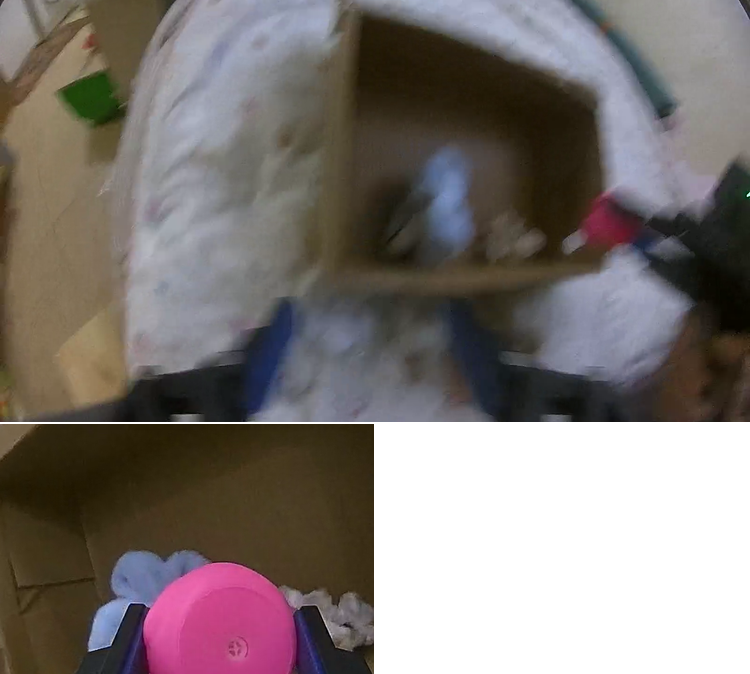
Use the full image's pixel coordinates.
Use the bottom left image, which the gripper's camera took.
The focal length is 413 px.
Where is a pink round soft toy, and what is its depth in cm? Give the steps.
Location: (221, 651)
Endpoints: (147, 655), (297, 635)
Size in the image = √((297 - 147)² + (655 - 635)²) = 151 px
Real size ≈ 4.0 cm
Distance = focal length · real size / size in the image = 413 · 4.0 / 151 = 10.9 cm
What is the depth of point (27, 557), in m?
0.29
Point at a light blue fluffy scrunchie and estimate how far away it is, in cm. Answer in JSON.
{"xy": [138, 577], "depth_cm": 24.6}
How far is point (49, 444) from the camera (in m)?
0.25
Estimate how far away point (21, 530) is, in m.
0.29
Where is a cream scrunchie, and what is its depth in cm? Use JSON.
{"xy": [345, 618], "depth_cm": 21.0}
